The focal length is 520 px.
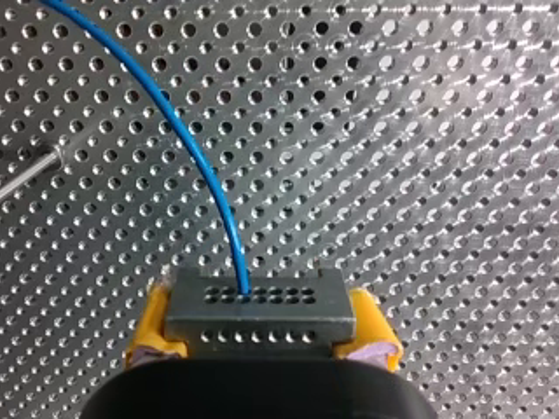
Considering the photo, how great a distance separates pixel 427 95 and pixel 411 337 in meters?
0.184

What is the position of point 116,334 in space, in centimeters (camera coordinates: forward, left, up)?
(41.4, 13.1, -10.0)

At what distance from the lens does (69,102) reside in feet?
1.117

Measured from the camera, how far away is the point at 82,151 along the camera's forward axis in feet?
1.174

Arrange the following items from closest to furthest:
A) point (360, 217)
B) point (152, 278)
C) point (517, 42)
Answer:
point (517, 42) → point (360, 217) → point (152, 278)

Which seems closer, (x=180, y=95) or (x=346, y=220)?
(x=180, y=95)

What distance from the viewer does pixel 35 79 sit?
335 mm

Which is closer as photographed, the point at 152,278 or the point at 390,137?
the point at 390,137

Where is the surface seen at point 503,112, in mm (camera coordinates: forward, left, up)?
(337, -139, 60)

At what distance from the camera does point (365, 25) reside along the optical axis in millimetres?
317

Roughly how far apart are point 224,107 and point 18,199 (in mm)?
165

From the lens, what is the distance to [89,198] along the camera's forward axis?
36.7 centimetres

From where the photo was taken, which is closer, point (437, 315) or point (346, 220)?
point (346, 220)

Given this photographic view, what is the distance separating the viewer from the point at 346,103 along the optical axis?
0.336 m

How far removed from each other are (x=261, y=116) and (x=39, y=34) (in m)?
0.146

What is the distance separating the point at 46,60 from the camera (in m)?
0.330

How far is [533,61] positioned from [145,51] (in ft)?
0.769

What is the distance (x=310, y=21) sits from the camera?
0.317m

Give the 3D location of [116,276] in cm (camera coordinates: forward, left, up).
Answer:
(39.3, 12.4, -5.1)

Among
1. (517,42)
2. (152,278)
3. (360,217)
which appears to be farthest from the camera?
(152,278)

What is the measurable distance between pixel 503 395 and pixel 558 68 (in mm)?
251

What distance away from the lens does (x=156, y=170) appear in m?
0.361

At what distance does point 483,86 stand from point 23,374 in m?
0.416
